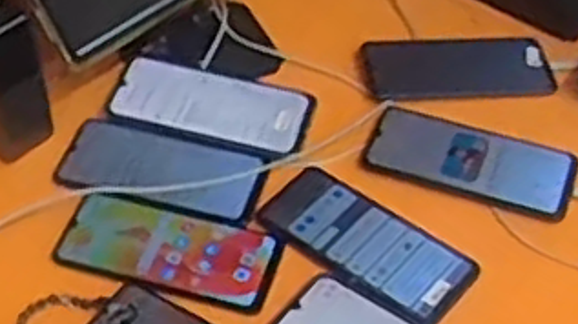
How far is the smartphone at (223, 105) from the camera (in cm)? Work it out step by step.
Opposite edges: (119, 81), (306, 127)
Actual size parallel to the image plane ≈ 16.6 cm
Apparent size = √((306 - 119)² + (127 - 81)²) = 193 px
Focal length ≈ 1030 px
Distance = focal length × actual size / apparent size = 1030 × 16.6 / 193 = 88.6 cm
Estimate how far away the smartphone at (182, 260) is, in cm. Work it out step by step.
Opposite edges: (69, 223), (273, 276)
Actual size parallel to the image plane ≈ 15.9 cm
Apparent size = √((273 - 69)² + (276 - 223)²) = 211 px
Distance = focal length × actual size / apparent size = 1030 × 15.9 / 211 = 77.6 cm
